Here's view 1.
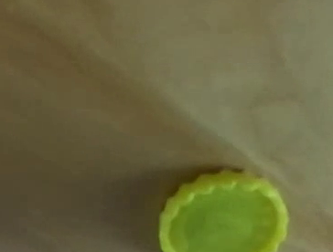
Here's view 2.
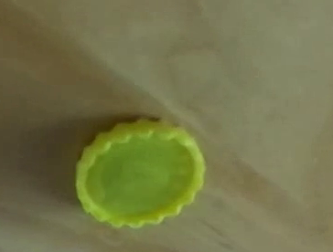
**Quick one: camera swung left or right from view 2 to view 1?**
left

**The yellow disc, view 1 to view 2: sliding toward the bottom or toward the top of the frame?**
toward the top

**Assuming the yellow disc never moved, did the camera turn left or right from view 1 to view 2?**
right

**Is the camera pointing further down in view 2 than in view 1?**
yes

